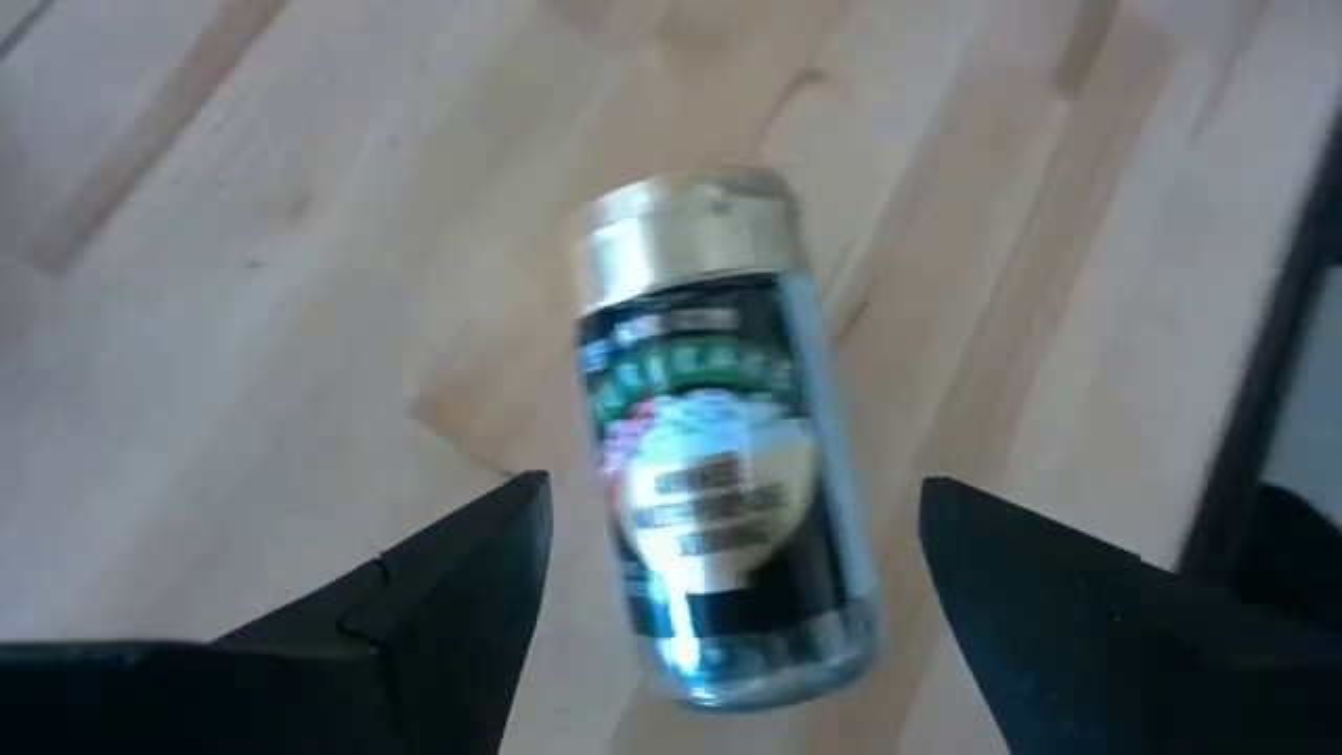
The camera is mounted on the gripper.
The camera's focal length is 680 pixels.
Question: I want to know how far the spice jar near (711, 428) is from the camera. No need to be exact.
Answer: 14 cm

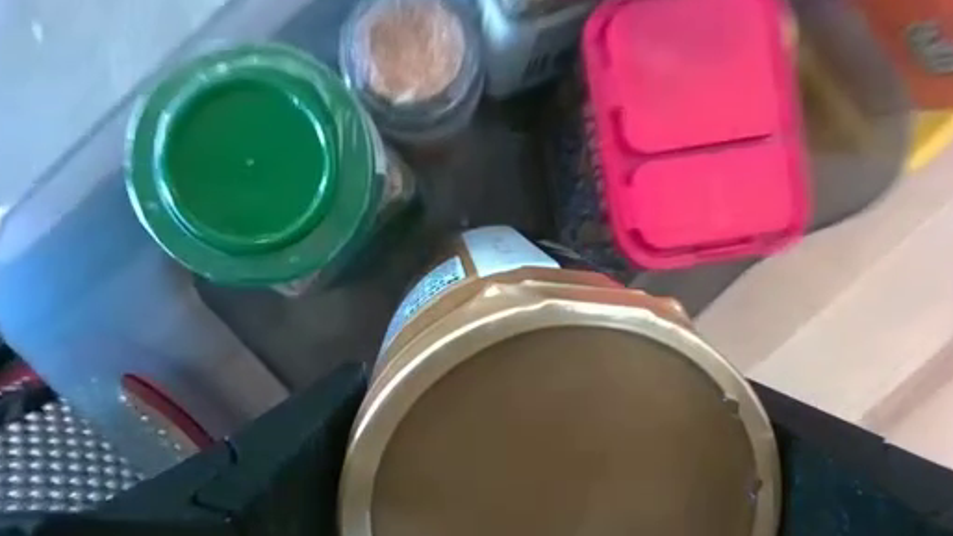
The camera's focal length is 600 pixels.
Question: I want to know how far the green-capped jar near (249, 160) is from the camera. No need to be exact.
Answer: 11 cm

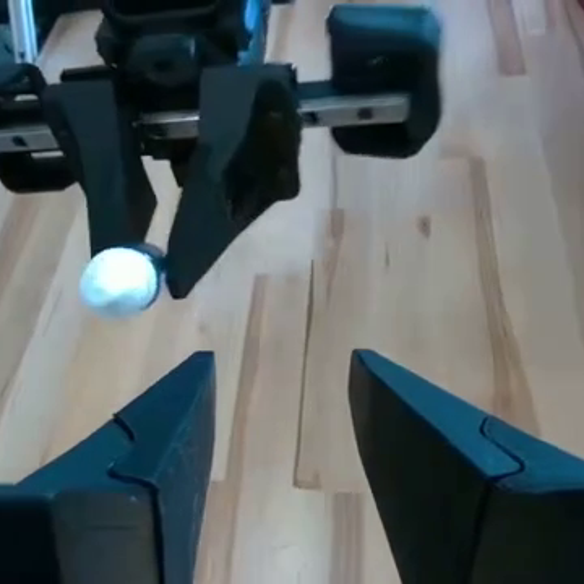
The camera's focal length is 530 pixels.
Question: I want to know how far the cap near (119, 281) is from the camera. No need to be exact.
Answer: 12 cm

